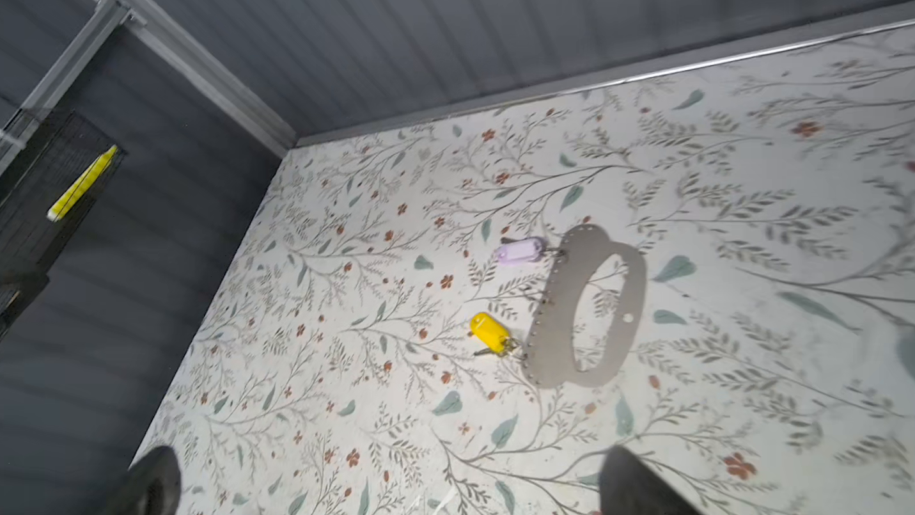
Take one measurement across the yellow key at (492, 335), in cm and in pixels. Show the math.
Actual size ≈ 4.7 cm
Edges: (473, 317), (511, 352)
Size in the image = √((511 − 473)² + (352 − 317)²) = 52 px
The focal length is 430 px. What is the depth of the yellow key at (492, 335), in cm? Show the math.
Distance = focal length × actual size ÷ size in the image = 430 × 4.7 ÷ 52 = 38.9 cm
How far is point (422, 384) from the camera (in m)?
0.443
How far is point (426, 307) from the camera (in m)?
0.487
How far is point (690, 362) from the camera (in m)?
0.314
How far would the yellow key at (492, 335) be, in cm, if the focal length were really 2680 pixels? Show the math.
Distance = focal length × actual size ÷ size in the image = 2680 × 4.7 ÷ 52 = 242.2 cm
